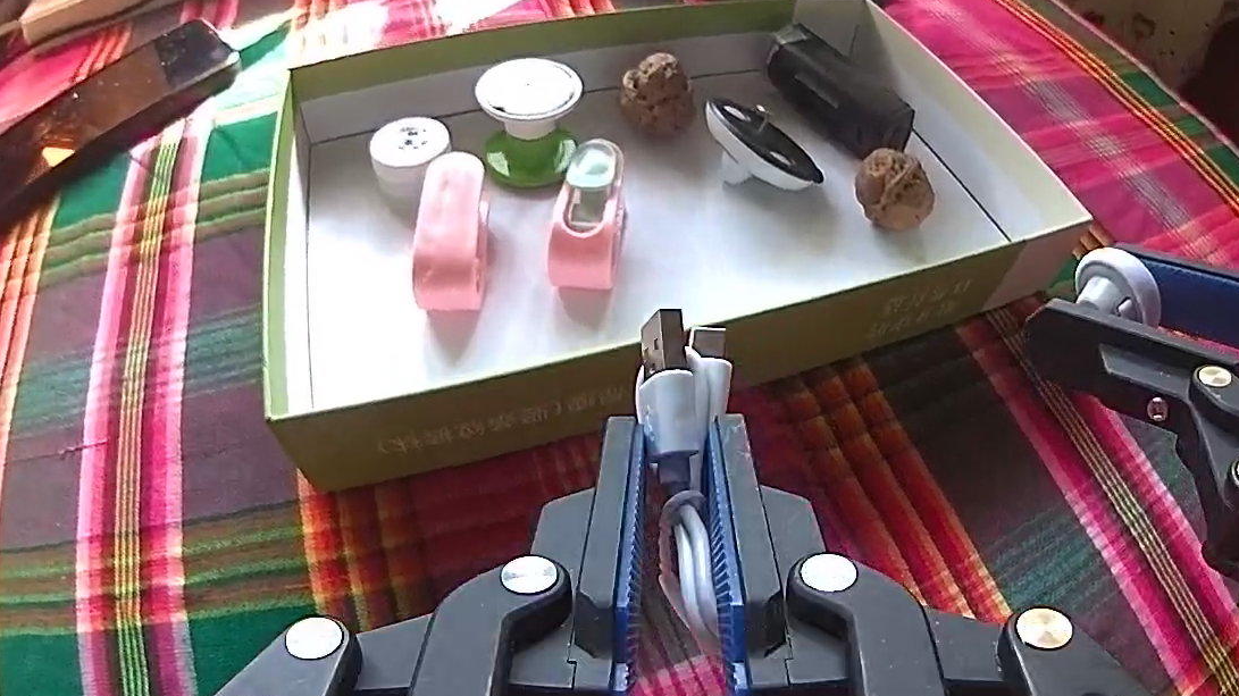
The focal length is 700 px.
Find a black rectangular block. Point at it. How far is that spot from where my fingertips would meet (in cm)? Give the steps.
Where the fingertips would meet: pixel (669, 441), depth ≈ 13.1 cm
Black rectangular block: pixel (837, 95), depth ≈ 24.8 cm
Ahead = object depth - fingertip depth = 24.8 - 13.1 = 11.7 cm
Right of the fingertips ≈ 6.2 cm
Down from the fingertips ≈ -9.5 cm
Straight-line distance = sqrt(ahead^2 + right^2 + down^2) = sqrt(11.7^2 + 6.2^2 + (-9.5)^2) = 16.3 cm
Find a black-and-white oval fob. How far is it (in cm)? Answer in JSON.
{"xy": [763, 158], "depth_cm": 22.0}
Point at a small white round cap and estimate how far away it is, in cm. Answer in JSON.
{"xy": [408, 154], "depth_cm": 20.9}
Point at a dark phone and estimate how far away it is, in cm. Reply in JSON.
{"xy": [93, 130], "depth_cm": 22.3}
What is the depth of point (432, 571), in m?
0.145
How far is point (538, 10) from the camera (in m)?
0.318
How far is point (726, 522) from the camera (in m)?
0.089
